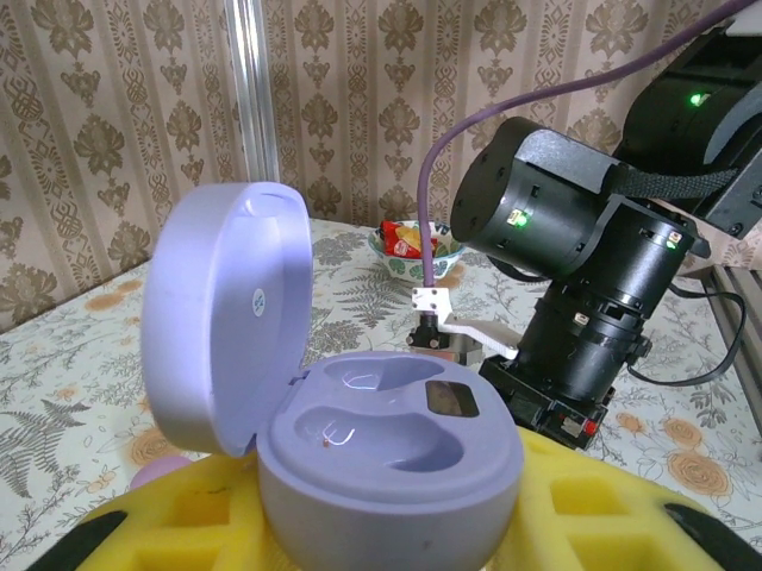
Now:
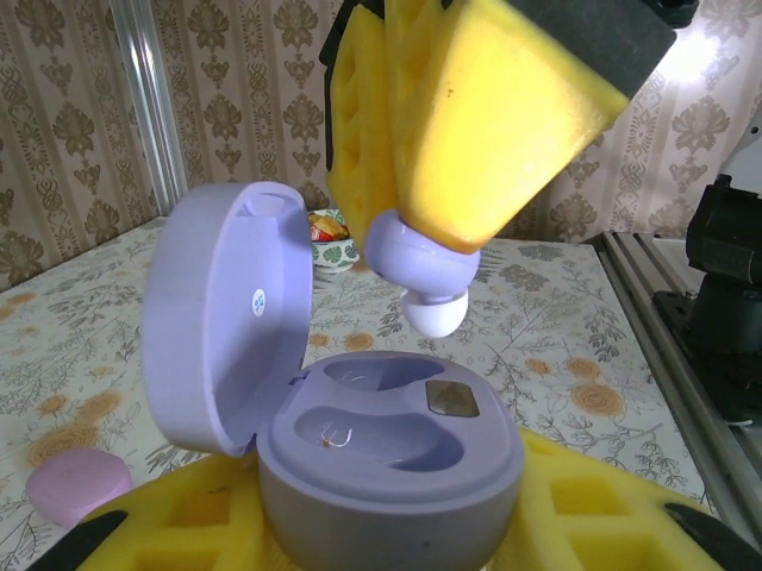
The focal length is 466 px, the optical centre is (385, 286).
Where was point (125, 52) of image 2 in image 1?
[234, 51]
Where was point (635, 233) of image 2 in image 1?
[752, 270]
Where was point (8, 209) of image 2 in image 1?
[124, 202]
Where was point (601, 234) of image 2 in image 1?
[711, 268]
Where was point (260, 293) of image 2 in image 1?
moved
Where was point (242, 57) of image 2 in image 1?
[343, 58]
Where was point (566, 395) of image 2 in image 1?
[661, 463]
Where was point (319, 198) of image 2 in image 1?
[407, 202]
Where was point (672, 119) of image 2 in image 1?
out of view
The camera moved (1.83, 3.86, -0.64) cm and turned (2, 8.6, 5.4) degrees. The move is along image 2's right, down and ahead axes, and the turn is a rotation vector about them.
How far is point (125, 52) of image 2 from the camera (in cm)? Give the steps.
Match in image 1: (234, 51)
Lens distortion: small
Without the rotation = (234, 51) rotated by (-2, -8.6, -5.4) degrees = (133, 76)
Parallax in y = 76 - 52 = 24 px
Pixels from centre = 76 - 286 = -210 px
Depth = (focal length * move down - pixels from centre * move ahead) / parallax = (466 * 3.86 - (-210) * (-0.64)) / 24 = (1798.76 - 134.4) / 24 = 1664.36 / 24 = 69.3 cm
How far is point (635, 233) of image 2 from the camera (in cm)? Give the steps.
Match in image 1: (752, 270)
Lens distortion: small
Without the rotation = (752, 270) rotated by (-2, -8.6, -5.4) degrees = (648, 259)
Parallax in y = 259 - 233 = 26 px
Pixels from centre = 259 - 286 = -27 px
Depth = (focal length * move down - pixels from centre * move ahead) / parallax = (466 * 3.86 - (-27) * (-0.64)) / 26 = (1798.76 - 17.28) / 26 = 1781.48 / 26 = 68.5 cm
